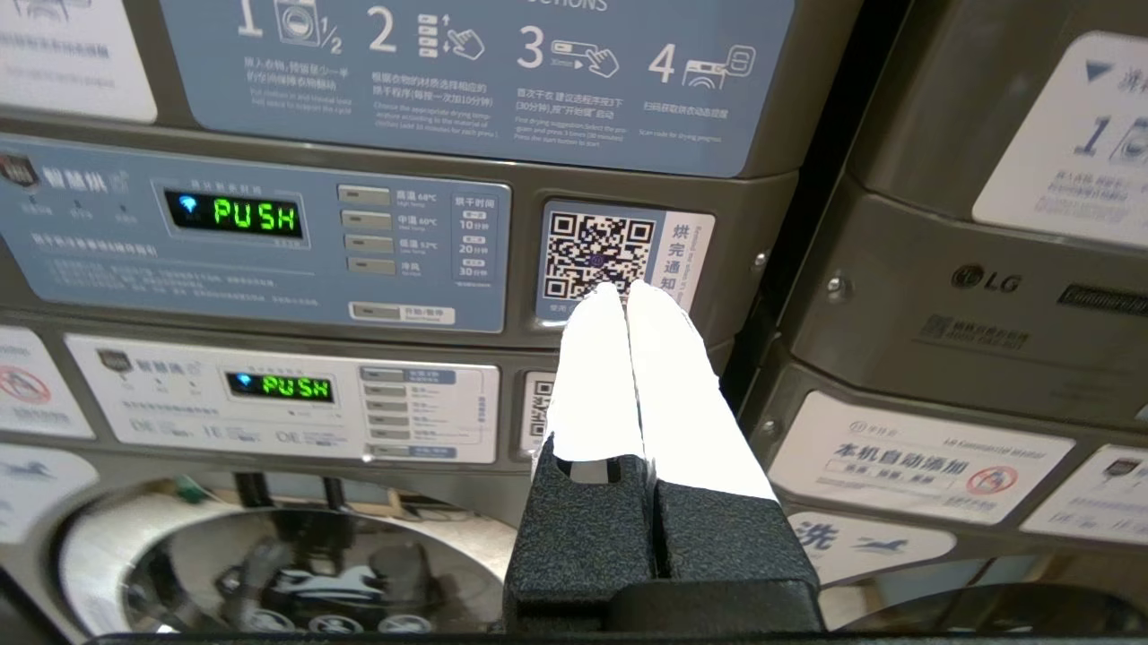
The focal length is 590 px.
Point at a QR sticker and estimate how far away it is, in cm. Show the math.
Location: (599, 245)
Edge pixels: (547, 254), (648, 263)
Size in pixels = √((648 − 547)² + (263 − 254)²) = 101 px
Actual size ≈ 6.2 cm
Distance from the camera = focal length × actual size ÷ size in pixels = 590 × 6.2 ÷ 101 = 36.2 cm
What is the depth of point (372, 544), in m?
0.569
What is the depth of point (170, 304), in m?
0.355
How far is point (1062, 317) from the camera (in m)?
0.354
